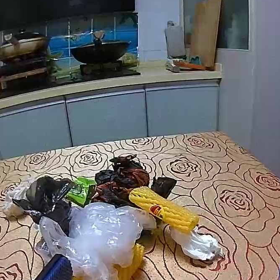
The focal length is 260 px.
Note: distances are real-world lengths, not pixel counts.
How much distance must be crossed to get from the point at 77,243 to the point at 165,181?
5.62 inches

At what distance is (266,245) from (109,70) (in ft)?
4.19

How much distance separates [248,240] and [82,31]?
5.231ft

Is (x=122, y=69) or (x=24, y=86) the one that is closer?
(x=24, y=86)

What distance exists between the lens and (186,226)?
25.6cm

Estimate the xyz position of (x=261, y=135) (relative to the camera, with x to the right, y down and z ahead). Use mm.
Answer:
(553, -33, 1099)

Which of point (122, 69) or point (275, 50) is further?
point (122, 69)

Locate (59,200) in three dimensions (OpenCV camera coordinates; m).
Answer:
(-0.081, 0.058, 0.245)

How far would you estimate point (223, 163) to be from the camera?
0.51m

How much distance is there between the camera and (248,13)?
0.93 meters

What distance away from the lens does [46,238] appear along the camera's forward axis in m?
0.20

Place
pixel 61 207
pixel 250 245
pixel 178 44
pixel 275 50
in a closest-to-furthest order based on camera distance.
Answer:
pixel 61 207, pixel 250 245, pixel 275 50, pixel 178 44

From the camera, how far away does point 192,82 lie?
1.23 m

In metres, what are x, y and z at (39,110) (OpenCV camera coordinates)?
(-0.454, -0.144, 1.108)

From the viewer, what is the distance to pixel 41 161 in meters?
0.60

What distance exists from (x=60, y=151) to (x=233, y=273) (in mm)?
513

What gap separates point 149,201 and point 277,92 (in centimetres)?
101.3

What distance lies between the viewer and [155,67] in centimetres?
160.1

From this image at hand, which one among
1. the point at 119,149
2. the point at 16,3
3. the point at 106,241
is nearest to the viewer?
the point at 106,241

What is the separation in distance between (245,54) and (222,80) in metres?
0.24

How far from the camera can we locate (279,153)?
1157mm

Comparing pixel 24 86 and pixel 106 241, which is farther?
pixel 24 86

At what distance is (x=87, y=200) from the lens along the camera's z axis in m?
0.39
